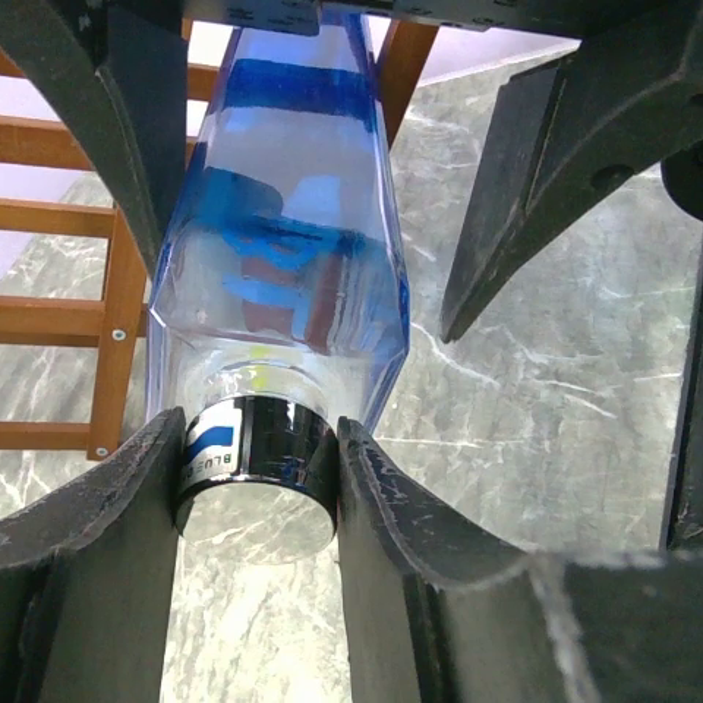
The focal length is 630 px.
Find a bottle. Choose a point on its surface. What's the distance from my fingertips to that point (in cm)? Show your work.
Where the fingertips would meet: at (265, 429), depth: about 14.9 cm
Bottle: at (277, 343), depth: about 14.1 cm
Ahead = object depth - fingertip depth = 14.1 - 14.9 = -0.8 cm
Right of the fingertips: about 0.3 cm
Down from the fingertips: about -2.0 cm
Distance = sqrt(ahead^2 + right^2 + down^2) = sqrt((-0.8)^2 + 0.3^2 + (-2.0)^2) = 2.2 cm
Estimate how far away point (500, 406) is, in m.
0.30
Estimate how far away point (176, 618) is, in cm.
32.9
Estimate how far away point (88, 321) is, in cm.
36.0
